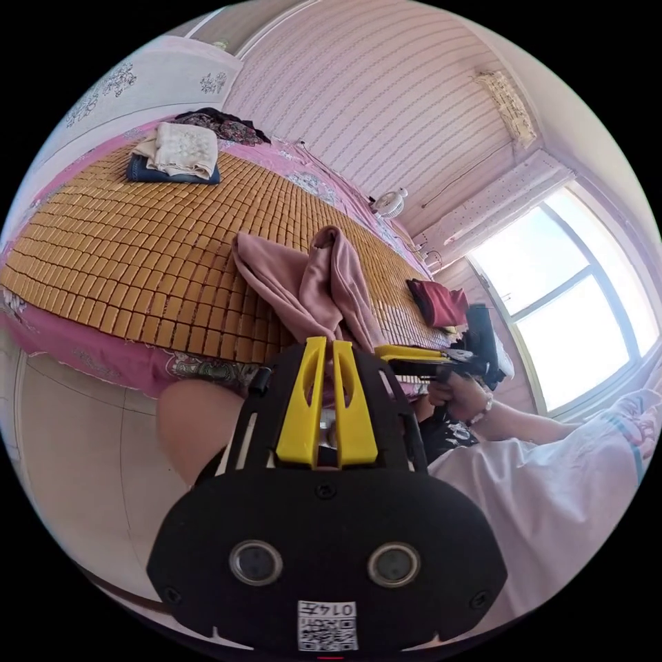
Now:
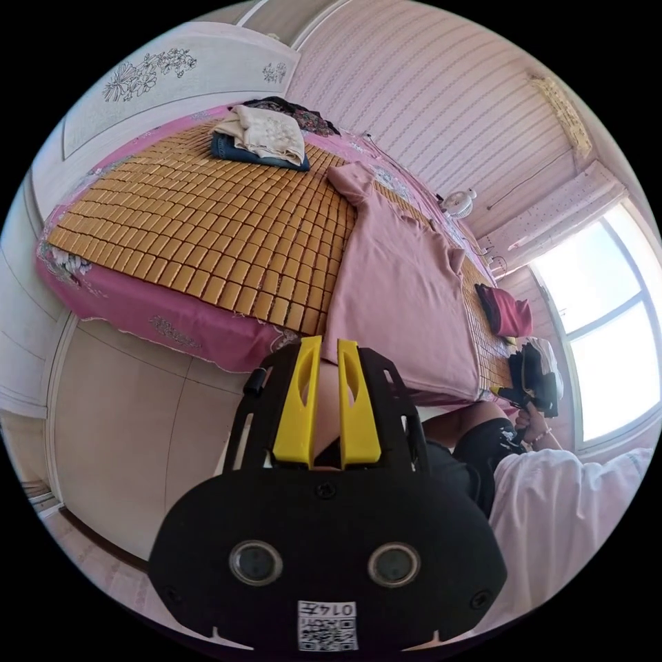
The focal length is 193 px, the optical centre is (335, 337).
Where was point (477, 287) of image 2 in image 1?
[408, 282]
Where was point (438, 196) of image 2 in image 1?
[370, 198]
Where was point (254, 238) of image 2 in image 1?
[147, 262]
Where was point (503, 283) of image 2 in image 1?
[441, 276]
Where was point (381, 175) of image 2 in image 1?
[306, 181]
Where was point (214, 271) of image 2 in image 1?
[110, 300]
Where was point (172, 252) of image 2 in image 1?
[79, 286]
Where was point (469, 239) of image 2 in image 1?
[403, 237]
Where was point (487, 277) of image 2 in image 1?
[422, 272]
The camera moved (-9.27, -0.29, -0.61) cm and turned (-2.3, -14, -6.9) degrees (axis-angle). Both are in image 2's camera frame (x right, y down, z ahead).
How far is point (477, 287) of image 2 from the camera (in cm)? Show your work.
Match in image 1: (408, 282)
Lens distortion: too large to triangulate
Depth ≈ 77.3 cm
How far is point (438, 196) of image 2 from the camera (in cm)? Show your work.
Match in image 1: (370, 198)
Lens distortion: too large to triangulate
Depth ≈ 126.2 cm
